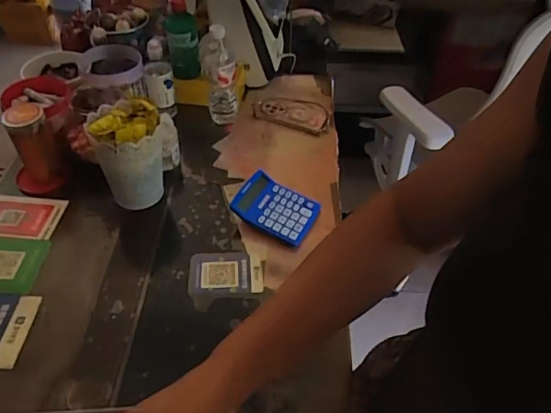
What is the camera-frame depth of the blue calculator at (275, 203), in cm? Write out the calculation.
Opposite edges: (240, 188), (310, 230)
Real size across the line of sight ≈ 15.3 cm
Size in pixels = √((310 - 240)² + (230 - 188)²) = 82 px
Focal length ≈ 490 px
Depth = focal length · real size / size in pixels = 490 · 15.3 / 82 = 91.4 cm
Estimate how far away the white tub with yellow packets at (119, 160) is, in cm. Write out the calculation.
Opposite edges: (132, 97), (132, 210)
Real size across the line of sight ≈ 20.6 cm
Size in pixels = 210 - 97 = 113 px
Depth = focal length · real size / size in pixels = 490 · 20.6 / 113 = 89.3 cm
